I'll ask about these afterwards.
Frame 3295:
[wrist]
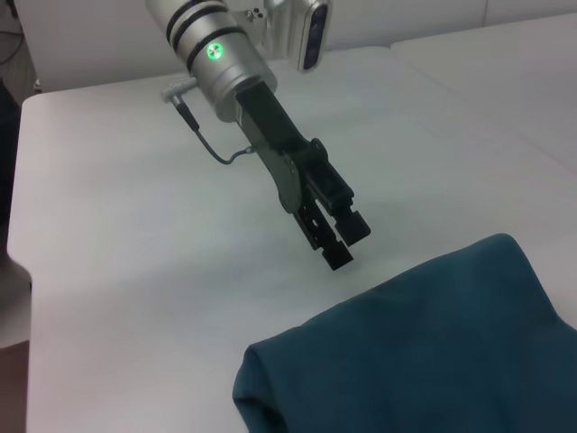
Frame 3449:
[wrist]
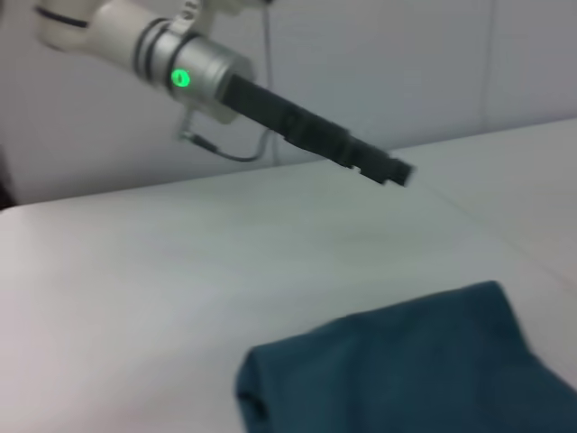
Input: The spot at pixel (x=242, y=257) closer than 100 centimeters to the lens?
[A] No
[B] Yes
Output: B
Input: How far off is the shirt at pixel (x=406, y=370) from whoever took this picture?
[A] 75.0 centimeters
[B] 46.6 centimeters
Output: B
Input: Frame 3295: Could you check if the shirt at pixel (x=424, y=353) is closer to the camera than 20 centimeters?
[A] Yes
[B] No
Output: B
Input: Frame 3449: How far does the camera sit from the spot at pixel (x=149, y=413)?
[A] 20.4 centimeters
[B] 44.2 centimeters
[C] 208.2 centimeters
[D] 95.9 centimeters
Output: B
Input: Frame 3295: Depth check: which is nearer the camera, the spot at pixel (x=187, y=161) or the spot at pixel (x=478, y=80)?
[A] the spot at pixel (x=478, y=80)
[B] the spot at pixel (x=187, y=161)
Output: B
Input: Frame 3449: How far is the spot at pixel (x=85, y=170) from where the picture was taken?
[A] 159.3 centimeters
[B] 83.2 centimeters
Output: B
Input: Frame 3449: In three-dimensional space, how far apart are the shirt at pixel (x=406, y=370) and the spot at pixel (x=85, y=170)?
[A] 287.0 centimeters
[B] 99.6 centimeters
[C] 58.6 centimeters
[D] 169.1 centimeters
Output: C
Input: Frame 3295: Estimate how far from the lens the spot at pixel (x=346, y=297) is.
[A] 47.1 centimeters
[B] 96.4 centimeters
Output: A
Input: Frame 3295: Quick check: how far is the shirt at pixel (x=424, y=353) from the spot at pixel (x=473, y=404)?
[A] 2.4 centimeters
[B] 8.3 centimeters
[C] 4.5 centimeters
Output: C
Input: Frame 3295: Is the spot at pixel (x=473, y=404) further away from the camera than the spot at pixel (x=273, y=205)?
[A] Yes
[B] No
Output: B
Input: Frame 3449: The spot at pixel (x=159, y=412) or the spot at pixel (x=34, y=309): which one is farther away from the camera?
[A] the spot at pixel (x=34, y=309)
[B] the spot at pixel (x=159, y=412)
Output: A
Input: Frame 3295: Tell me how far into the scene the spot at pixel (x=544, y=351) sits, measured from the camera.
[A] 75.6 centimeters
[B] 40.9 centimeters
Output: B
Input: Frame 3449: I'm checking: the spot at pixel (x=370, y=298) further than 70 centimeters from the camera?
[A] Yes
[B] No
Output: B
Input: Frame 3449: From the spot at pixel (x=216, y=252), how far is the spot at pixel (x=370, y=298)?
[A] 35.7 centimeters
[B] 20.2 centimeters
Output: B
